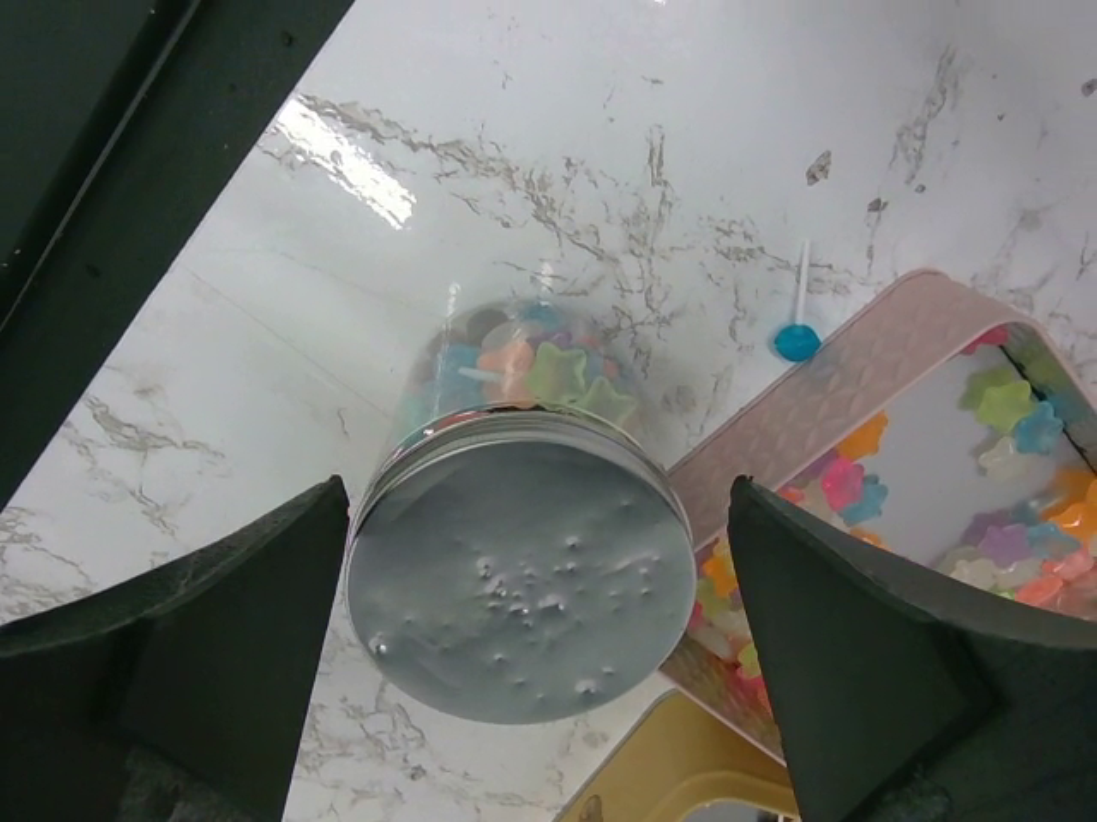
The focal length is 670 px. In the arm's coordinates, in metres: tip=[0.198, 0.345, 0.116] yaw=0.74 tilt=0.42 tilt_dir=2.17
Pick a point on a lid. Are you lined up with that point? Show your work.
Lid: at (520, 581)
Where the gripper would land: (535, 495)
Error right in the image ≈ -0.004 m
Error up in the image ≈ -0.024 m
Image right, in the arm's axes = (cos(yaw), sin(yaw)) = (cos(0.74), sin(0.74)) = (0.738, 0.674)
Image up, in the arm's axes = (-sin(yaw), cos(yaw)) = (-0.674, 0.738)
Move = error right × image right + error up × image up = -0.004 × (0.738, 0.674) + (-0.024) × (-0.674, 0.738) = (0.013, -0.020) m
New position = tip + move = (0.198, 0.345) + (0.013, -0.020) = (0.211, 0.325) m
Length of the move = √(0.013² + (-0.020)²) = 0.024 m
Lined up (within 0.02 m)? 0.024 ≥ 0.02, so no
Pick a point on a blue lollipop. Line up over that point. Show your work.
Blue lollipop: at (797, 343)
Where the gripper would land: (535, 495)
Error right in the image ≈ 0.098 m
Error up in the image ≈ 0.001 m
Image right, in the arm's axes = (cos(yaw), sin(yaw)) = (cos(0.74), sin(0.74)) = (0.738, 0.674)
Image up, in the arm's axes = (-sin(yaw), cos(yaw)) = (-0.674, 0.738)
Move = error right × image right + error up × image up = 0.098 × (0.738, 0.674) + 0.001 × (-0.674, 0.738) = (0.072, 0.067) m
New position = tip + move = (0.198, 0.345) + (0.072, 0.067) = (0.270, 0.412) m
Length of the move = √(0.072² + 0.067²) = 0.098 m
Lined up already (within 0.02 m)? 0.098 ≥ 0.02, so no
